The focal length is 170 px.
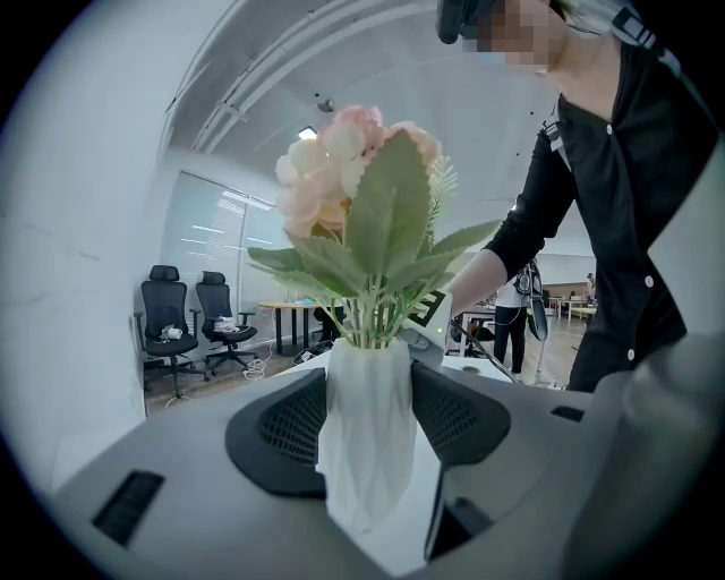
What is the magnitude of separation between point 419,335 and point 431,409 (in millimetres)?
141

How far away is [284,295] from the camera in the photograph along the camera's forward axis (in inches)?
115.72

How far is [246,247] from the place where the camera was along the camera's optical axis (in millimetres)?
2238

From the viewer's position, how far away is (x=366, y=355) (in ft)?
0.273

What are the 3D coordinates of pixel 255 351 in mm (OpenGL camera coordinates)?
(-1565, -935, -2111)

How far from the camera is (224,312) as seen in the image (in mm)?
1775

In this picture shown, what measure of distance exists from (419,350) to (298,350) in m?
2.612

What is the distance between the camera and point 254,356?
6.402ft

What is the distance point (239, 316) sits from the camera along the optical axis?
214.4 cm

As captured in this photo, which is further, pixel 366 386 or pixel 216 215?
pixel 216 215

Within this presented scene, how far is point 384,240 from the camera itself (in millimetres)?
73

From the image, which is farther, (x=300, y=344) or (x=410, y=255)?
(x=300, y=344)

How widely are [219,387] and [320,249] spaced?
2019 millimetres

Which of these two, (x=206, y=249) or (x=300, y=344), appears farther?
(x=300, y=344)

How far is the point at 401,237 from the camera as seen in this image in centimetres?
7.3

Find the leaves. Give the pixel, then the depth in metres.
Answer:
(390, 215), 0.070 metres

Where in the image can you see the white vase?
[368,436]

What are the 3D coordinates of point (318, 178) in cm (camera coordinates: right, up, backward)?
(-2.3, 5.3, -7.4)

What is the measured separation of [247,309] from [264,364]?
914 mm
